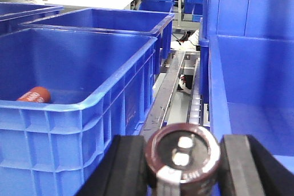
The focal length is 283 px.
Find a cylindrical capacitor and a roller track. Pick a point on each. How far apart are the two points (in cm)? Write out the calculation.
Cylindrical capacitor: at (181, 163), depth ≈ 9.5 cm
Roller track: at (196, 100), depth ≈ 68.0 cm
Offset in the image plane ≈ 4.1 cm
Depth offset = 68.0 − 9.5 = 58.5 cm
Straight-line distance = √(offset in the image plane² + depth offset²) = √(4.1² + 58.5²) = 58.6 cm
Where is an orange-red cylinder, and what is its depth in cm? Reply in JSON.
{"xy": [34, 95], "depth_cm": 61.2}
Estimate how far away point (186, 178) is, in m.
0.090
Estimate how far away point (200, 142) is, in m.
0.103
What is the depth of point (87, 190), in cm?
8.1
